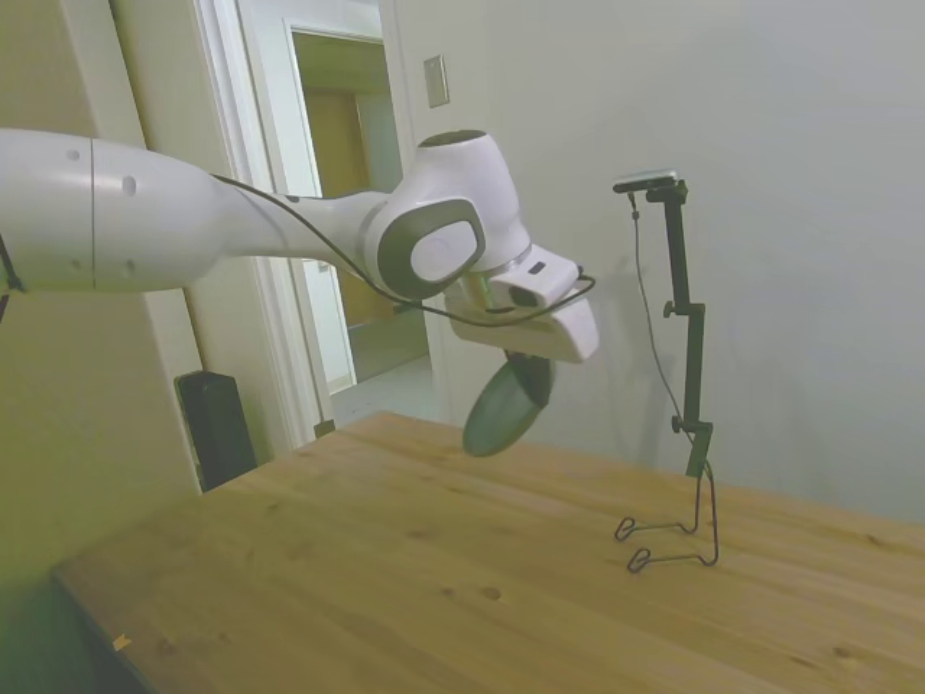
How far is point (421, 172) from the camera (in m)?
0.533
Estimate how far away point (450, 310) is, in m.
0.710
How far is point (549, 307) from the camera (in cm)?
57.9
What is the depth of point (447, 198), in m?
0.529
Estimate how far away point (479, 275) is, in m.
0.593
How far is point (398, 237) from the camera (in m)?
0.509
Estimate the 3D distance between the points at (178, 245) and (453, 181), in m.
0.245
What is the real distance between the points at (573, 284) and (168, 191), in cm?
37.9
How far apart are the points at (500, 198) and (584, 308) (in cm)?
14.3
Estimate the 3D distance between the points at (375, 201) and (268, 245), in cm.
11.3
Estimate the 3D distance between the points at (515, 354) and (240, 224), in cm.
33.9
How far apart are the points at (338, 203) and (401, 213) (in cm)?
11.5
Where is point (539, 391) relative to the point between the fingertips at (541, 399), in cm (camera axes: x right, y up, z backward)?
-0.6, 1.3, 2.9
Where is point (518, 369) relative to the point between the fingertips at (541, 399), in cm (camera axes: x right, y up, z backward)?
-3.2, 4.0, 2.7
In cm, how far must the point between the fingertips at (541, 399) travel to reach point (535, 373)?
5.9
